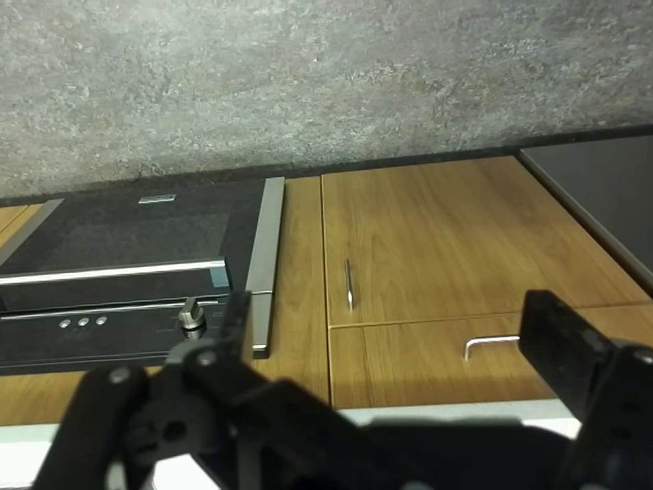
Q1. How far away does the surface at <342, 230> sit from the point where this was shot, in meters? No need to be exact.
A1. 0.99 m.

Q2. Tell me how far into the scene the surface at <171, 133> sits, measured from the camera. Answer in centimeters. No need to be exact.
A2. 132 cm.

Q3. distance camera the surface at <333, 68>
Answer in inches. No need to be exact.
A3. 49 in.

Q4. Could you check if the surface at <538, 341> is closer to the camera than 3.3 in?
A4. No.

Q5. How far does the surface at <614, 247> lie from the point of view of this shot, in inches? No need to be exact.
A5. 33 in.

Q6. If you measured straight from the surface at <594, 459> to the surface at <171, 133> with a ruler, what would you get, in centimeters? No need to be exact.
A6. 136 cm.

